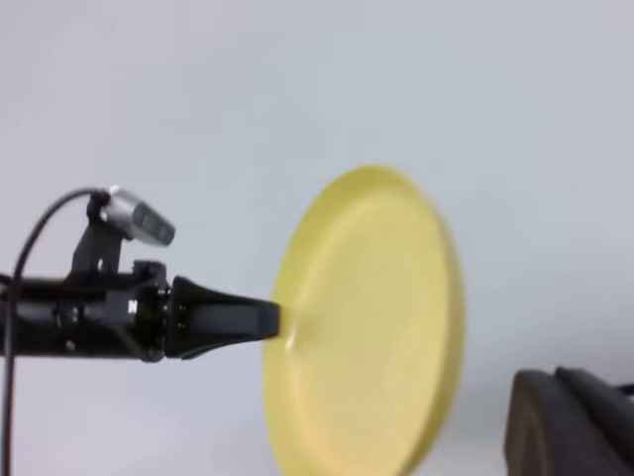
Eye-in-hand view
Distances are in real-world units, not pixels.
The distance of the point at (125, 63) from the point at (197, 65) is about 10.6 centimetres.
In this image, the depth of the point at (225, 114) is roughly 64.3 centimetres.
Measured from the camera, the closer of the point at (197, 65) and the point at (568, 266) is the point at (568, 266).
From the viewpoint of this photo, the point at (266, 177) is 62.8 centimetres away.
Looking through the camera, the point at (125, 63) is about 72.1 centimetres away.
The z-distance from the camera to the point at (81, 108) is 74.9 centimetres.
